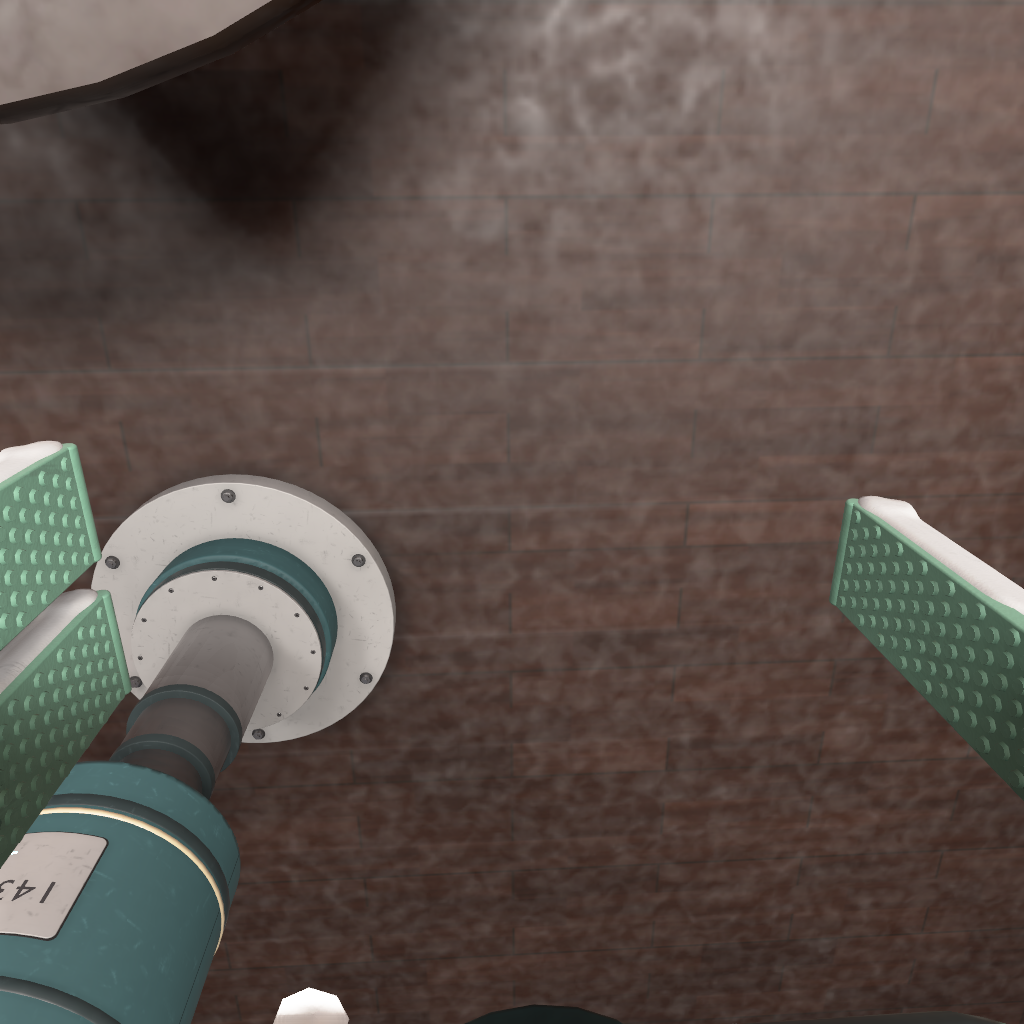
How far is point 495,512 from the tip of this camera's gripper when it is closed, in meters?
1.281

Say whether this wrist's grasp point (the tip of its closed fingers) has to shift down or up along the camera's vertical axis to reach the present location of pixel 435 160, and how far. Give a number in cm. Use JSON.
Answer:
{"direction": "up", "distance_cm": 56.9}

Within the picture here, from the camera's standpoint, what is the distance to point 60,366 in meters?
1.316

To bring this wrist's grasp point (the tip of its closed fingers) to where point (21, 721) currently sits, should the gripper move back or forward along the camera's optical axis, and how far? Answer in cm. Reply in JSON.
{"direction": "back", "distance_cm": 3.7}

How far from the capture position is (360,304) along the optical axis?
4.278 feet

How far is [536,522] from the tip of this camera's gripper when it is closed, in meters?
1.294

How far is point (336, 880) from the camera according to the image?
177.1 centimetres

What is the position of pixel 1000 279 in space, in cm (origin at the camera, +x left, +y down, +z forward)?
(-84.7, -40.3, 134.3)

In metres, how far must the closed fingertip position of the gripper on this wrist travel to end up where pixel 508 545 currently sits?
1.308

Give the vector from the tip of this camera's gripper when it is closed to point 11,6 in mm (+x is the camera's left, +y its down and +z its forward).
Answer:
(303, -324, 304)

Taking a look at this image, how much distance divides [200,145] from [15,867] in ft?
3.348

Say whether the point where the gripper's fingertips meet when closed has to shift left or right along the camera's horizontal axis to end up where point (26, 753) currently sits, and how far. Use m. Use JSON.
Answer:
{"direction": "left", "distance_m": 0.080}

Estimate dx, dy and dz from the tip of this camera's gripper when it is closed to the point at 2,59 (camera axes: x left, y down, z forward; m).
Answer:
(0.315, -0.297, 0.315)

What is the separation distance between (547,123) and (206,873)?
1141 mm

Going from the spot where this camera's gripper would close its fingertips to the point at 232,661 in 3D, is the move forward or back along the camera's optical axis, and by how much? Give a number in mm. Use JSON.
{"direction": "forward", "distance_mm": 1051}

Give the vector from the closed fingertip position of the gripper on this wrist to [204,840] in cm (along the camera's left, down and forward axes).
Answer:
(33.9, 35.9, 69.7)

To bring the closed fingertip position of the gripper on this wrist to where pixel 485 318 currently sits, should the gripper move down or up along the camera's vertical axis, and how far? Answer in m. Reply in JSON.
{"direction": "up", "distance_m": 0.342}

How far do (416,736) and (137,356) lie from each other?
914mm

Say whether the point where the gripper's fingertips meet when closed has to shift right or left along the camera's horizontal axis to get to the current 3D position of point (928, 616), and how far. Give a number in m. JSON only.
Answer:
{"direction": "right", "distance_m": 0.085}

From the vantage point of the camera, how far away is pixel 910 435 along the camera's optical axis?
1442mm
